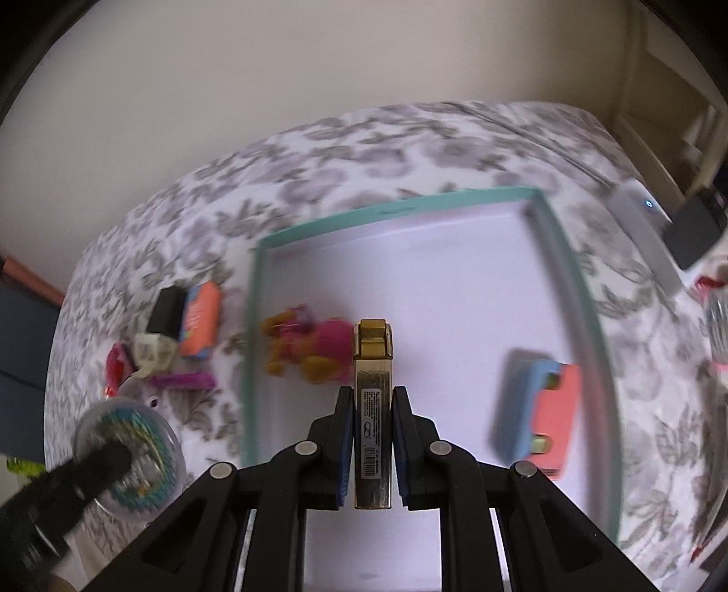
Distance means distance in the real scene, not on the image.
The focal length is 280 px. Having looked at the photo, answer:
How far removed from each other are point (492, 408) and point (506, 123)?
312 mm

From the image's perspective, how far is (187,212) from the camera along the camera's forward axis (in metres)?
0.323

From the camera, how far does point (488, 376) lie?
6.43 inches

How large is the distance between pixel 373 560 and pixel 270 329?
176 millimetres

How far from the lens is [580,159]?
0.207 m

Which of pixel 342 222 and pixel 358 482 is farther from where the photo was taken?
pixel 342 222

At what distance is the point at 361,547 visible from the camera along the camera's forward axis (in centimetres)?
14.2

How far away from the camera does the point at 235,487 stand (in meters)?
0.060

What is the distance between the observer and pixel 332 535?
148 millimetres

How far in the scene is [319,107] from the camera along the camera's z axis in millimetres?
309

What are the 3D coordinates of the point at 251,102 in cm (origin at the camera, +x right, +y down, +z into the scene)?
(-17.3, -32.1, 29.2)

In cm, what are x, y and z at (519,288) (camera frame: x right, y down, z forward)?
(10.7, -2.3, 17.8)

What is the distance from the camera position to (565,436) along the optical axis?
12.1cm

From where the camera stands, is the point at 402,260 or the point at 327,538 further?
the point at 402,260

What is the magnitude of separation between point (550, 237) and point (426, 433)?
0.579 ft

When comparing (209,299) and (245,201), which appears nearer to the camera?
(209,299)

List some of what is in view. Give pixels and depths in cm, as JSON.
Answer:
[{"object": "black box", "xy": [166, 310], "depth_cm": 22.3}, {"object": "orange packet", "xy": [200, 324], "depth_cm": 21.4}, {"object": "purple bar", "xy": [182, 380], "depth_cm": 20.3}, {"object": "cream box", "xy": [153, 355], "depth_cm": 21.5}, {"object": "barcode label", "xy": [373, 410], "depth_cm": 10.9}]

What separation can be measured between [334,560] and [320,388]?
0.128 m
